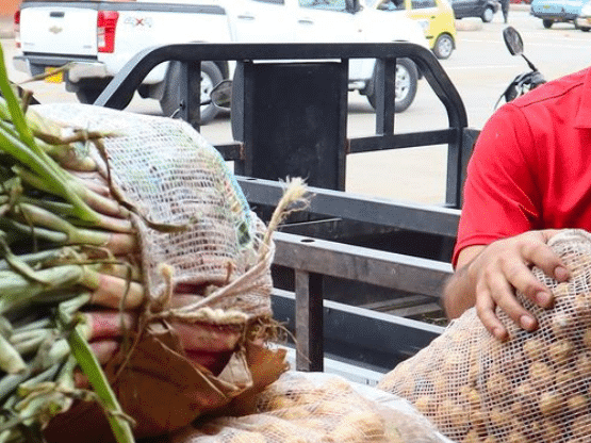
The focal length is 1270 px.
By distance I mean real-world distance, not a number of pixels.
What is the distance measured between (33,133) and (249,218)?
0.45 meters

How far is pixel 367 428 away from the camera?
1.63m

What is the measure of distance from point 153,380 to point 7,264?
0.86 ft

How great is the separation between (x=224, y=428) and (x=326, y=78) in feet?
11.9

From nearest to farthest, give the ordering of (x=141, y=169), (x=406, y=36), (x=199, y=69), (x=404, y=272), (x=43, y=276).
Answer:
(x=43, y=276)
(x=141, y=169)
(x=404, y=272)
(x=199, y=69)
(x=406, y=36)

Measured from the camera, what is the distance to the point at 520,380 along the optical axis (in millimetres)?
1808

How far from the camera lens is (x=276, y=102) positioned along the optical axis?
197 inches

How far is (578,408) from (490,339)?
160 mm

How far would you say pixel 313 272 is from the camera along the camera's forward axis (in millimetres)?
2399

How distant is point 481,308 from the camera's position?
1.87m

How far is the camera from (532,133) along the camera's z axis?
258cm

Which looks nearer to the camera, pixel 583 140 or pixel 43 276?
pixel 43 276

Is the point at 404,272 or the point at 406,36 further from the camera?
the point at 406,36

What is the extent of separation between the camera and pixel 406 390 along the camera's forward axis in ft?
6.39

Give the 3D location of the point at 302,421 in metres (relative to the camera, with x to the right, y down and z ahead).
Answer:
(0.01, 0.26, 1.64)

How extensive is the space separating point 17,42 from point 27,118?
15622mm

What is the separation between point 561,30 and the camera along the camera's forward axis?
46348 millimetres

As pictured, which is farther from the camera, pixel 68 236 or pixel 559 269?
pixel 559 269

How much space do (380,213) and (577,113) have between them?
0.81m

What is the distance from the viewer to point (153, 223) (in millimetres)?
1434

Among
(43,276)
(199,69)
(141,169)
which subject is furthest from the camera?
(199,69)

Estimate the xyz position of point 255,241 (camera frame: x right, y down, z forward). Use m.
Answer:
(-0.06, 0.03, 1.77)

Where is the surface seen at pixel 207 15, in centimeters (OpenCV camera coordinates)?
(-105, -245, 1507)
